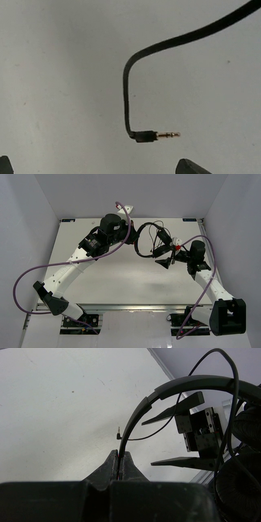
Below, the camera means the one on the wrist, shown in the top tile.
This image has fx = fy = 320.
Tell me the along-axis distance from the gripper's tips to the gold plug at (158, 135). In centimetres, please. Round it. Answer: roughly 18cm
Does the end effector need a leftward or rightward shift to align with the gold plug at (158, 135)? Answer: right
